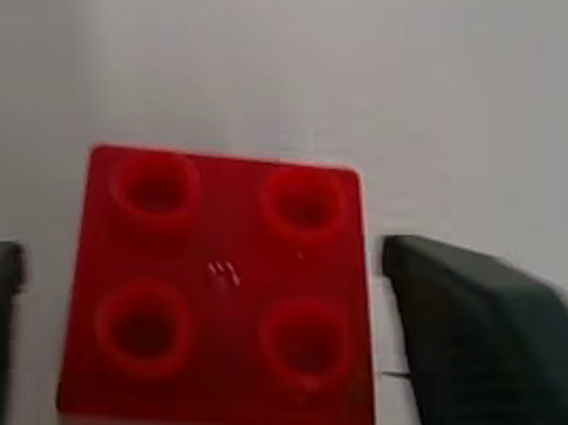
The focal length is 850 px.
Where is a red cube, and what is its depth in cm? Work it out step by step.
Position in the image: (216, 323)
Endpoints: (67, 318), (369, 341)
Apparent size = sqrt((369 - 67)^2 + (341 - 318)^2) = 303 px
True size: about 3.1 cm
Depth = focal length * true size / apparent size = 850 * 3.1 / 303 = 8.7 cm
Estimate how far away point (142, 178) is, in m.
0.10
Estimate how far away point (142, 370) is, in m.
0.08
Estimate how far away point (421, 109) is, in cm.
15.3
